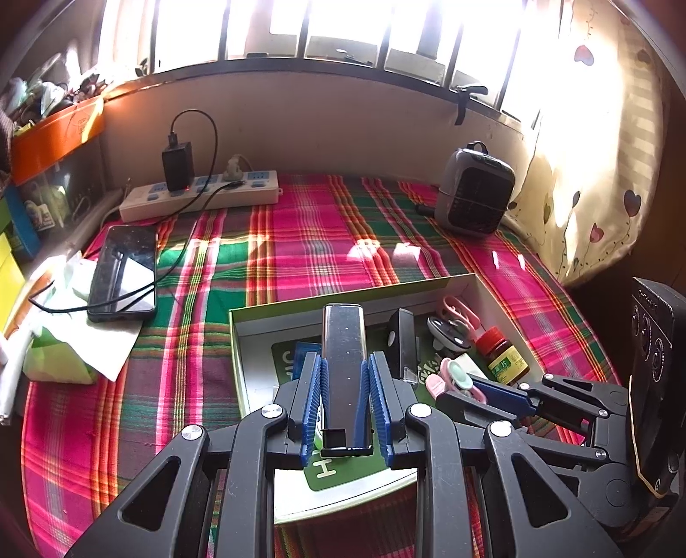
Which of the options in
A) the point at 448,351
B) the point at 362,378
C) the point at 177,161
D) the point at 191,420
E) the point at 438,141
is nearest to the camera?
the point at 362,378

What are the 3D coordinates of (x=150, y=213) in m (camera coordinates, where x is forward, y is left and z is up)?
(0.299, 0.280, 0.114)

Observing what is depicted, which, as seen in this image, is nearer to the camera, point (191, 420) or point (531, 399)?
point (531, 399)

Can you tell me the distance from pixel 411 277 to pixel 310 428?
244mm

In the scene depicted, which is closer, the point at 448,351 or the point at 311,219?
the point at 448,351

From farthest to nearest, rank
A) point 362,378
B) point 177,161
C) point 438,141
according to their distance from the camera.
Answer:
1. point 438,141
2. point 177,161
3. point 362,378

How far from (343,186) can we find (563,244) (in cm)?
51.3

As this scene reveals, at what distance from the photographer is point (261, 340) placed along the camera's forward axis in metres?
0.207

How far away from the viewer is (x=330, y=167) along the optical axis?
46.6 centimetres

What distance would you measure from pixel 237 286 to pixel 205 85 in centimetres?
37.6

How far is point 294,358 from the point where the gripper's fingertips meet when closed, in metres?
0.066

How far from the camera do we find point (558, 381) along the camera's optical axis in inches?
5.02

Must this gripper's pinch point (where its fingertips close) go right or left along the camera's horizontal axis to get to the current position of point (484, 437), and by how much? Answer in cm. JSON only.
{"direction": "right", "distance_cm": 4.5}

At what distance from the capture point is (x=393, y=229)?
0.363 metres

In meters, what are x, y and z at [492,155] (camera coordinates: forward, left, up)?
(0.477, -0.347, 0.313)

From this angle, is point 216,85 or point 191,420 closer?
point 191,420

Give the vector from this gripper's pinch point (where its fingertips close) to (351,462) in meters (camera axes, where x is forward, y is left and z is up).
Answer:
(0.020, -0.007, -0.080)

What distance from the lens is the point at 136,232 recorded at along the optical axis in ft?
0.834

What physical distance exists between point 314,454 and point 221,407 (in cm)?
7.4

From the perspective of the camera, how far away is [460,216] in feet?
1.181

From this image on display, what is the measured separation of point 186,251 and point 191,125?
0.892 feet

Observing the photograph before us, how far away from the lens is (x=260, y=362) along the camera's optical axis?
194 mm

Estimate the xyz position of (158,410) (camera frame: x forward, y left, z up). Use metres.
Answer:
(0.149, 0.138, -0.089)

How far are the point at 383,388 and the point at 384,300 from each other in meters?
0.148

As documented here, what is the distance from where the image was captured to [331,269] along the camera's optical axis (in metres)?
0.282

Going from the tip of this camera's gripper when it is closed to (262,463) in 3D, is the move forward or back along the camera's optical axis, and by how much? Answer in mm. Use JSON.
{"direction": "back", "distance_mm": 74}

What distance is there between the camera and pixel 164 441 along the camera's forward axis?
135 millimetres
